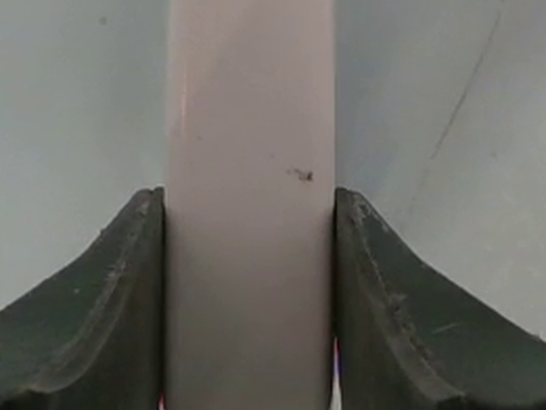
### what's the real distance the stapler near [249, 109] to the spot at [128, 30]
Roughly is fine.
6 centimeters.

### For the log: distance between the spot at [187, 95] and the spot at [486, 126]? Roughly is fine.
8 centimeters.

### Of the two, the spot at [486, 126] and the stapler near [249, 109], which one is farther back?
The spot at [486, 126].

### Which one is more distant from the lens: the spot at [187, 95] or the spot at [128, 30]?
The spot at [128, 30].

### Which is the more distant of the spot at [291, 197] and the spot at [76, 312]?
The spot at [291, 197].

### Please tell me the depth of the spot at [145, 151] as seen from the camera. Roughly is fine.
18 centimeters.

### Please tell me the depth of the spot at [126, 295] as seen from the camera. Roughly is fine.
10 centimeters.

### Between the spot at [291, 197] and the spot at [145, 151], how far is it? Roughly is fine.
6 centimeters.

